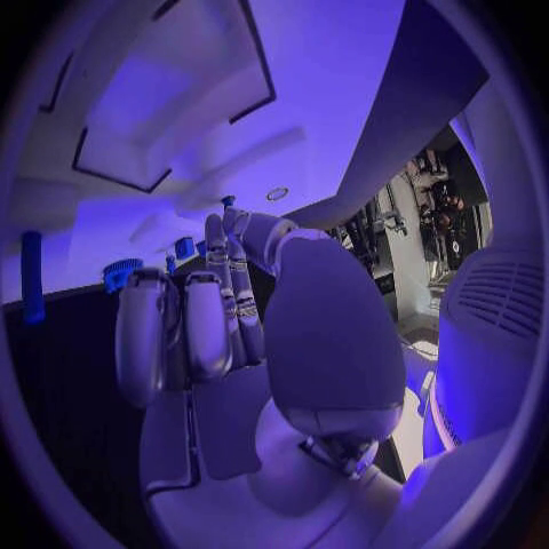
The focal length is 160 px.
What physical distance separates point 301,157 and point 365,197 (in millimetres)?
272

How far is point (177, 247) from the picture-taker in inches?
6.53

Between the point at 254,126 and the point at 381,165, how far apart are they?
0.638 ft

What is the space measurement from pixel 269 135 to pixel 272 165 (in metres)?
0.030

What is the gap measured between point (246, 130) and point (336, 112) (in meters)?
0.059

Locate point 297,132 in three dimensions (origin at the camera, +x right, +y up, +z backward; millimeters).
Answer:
(18, 74, -84)

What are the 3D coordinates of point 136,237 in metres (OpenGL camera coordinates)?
(-0.137, 0.030, -0.121)

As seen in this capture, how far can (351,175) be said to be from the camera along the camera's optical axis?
176 mm

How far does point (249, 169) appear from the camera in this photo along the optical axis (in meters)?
0.102

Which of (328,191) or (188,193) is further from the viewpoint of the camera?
(328,191)

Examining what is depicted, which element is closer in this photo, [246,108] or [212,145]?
[246,108]

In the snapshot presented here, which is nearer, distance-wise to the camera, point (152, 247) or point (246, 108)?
point (246, 108)

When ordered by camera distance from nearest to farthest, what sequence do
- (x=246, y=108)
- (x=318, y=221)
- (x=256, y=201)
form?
1. (x=246, y=108)
2. (x=256, y=201)
3. (x=318, y=221)

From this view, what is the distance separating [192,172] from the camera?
8.3 cm

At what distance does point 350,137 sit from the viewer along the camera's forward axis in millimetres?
100

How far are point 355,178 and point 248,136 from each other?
0.185 metres

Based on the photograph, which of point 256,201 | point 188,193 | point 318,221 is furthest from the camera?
point 318,221

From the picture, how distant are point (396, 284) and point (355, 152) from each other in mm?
3087

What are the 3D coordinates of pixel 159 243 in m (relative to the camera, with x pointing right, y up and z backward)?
(-0.134, 0.030, -0.156)

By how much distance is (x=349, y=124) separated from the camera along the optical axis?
84 mm

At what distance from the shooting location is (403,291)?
2.242 m

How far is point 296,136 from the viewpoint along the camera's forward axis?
0.289 ft

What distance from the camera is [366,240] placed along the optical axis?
0.555m
